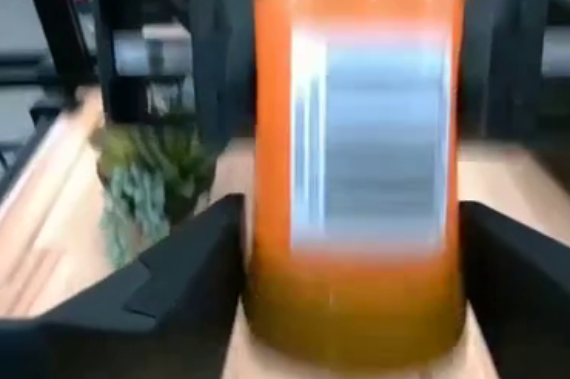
1. For this image, determine the depth of the barcode label at (x=372, y=74). No need to be exact. Say it as you would aloud.
Eighty-five millimetres
2. how wide would u say the barcode label at (x=372, y=74) is
No need to be exact. Say it as you would aloud.
Twenty-seven millimetres
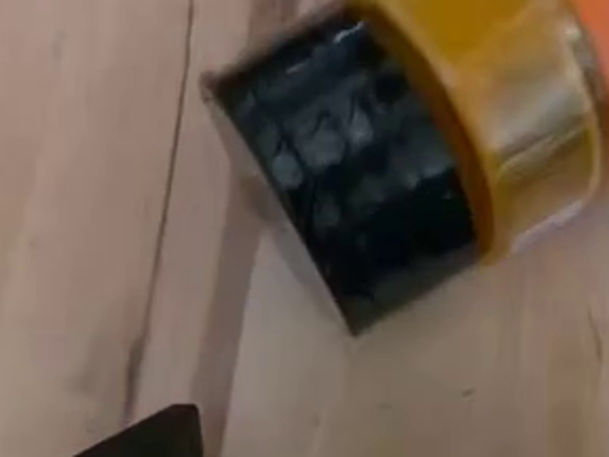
3. For this image, determine the depth of the black lid at (x=324, y=108). No need to be exact. Say it as you would aloud.
Eighty-four millimetres
4. how wide would u say the black lid at (x=324, y=108) is
No need to be exact. Say it as you would aloud.
Twenty-one millimetres
